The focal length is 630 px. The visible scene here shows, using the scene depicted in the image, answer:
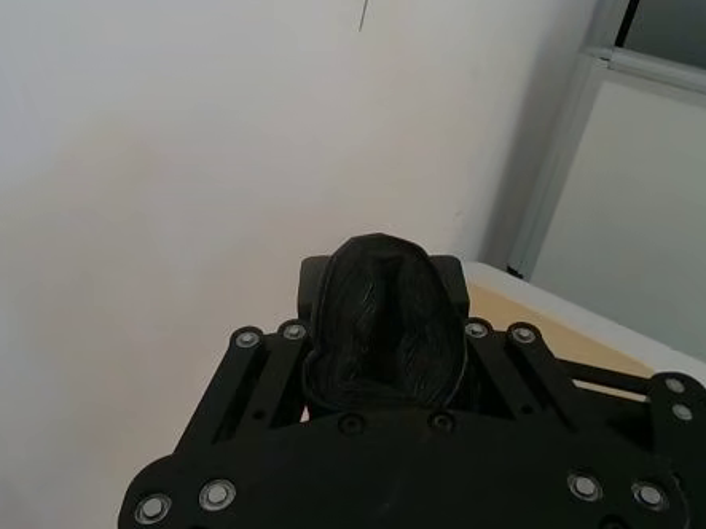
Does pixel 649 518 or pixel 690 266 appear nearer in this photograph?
pixel 649 518

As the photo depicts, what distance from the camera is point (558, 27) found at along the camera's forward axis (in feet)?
2.685

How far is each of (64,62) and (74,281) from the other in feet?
0.267

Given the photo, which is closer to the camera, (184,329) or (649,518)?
(649,518)

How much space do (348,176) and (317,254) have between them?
0.054 metres

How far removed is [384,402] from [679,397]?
9.6 cm

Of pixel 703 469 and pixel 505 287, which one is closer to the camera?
pixel 703 469

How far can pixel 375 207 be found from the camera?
1.534 ft

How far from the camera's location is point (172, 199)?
26.3 cm

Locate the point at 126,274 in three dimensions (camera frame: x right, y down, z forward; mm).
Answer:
(-92, 4, 256)

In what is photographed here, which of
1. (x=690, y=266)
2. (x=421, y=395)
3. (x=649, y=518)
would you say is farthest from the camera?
(x=690, y=266)

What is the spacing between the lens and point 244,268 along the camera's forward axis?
1.103 ft

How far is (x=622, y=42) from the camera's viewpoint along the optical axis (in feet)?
3.461

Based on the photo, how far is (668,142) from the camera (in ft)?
2.411

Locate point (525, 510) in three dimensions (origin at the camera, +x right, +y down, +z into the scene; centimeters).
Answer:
(2.7, 3.8, 9.9)

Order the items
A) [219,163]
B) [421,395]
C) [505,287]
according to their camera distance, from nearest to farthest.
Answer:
[421,395] < [219,163] < [505,287]

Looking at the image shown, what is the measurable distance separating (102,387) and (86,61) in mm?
140

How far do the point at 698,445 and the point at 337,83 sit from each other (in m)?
0.253

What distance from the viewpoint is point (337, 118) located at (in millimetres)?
363

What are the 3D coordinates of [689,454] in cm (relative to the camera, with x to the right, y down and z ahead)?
(9.0, 5.1, 16.9)

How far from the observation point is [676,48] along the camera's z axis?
3.341 feet

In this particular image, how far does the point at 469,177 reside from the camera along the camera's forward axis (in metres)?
0.690

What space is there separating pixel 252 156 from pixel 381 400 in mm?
187
